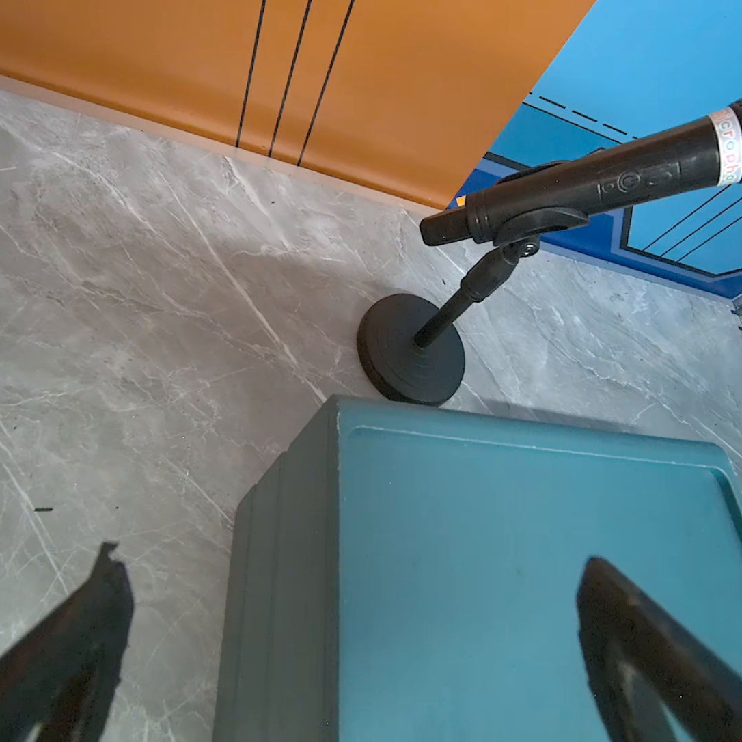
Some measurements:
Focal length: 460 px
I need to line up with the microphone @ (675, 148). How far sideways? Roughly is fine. 0.17 m to the right
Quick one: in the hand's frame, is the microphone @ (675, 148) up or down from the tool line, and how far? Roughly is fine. 0.06 m up
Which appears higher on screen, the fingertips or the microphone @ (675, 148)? the microphone @ (675, 148)
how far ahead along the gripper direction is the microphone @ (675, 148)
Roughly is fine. 0.19 m
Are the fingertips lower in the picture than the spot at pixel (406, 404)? yes
